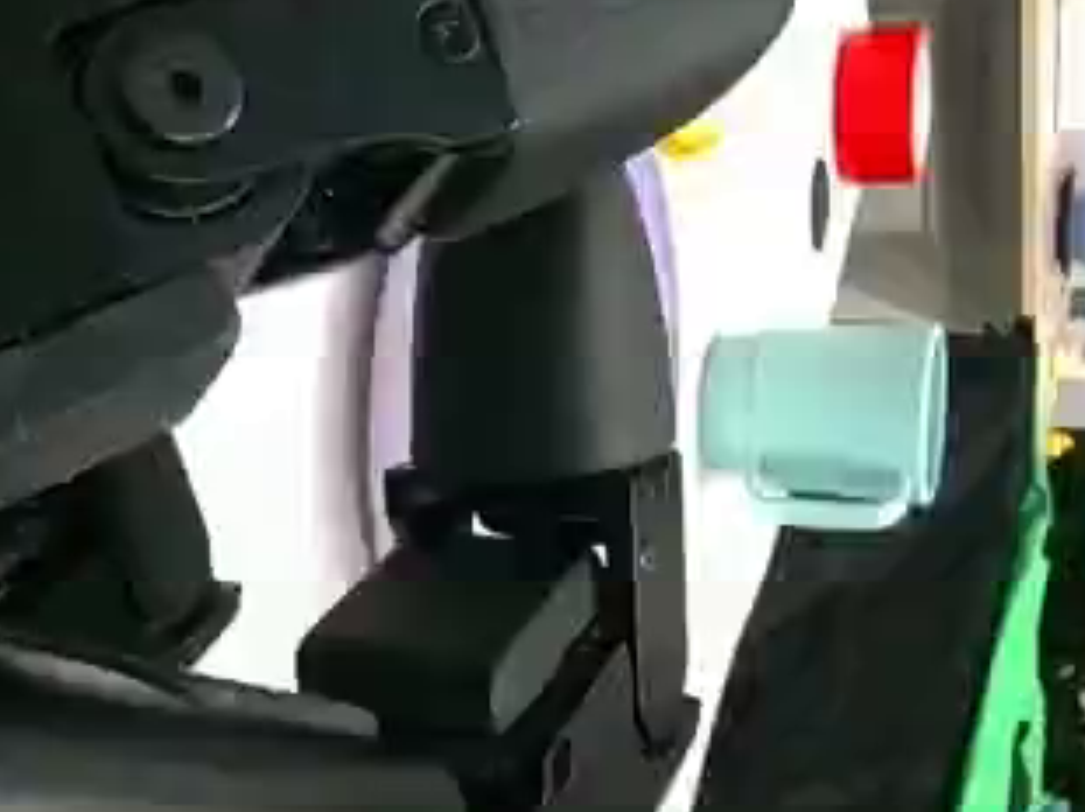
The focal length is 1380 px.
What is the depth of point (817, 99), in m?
0.786
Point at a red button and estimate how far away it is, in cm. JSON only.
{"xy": [876, 106], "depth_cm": 82.1}
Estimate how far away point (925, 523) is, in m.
1.105
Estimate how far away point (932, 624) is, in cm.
104.0
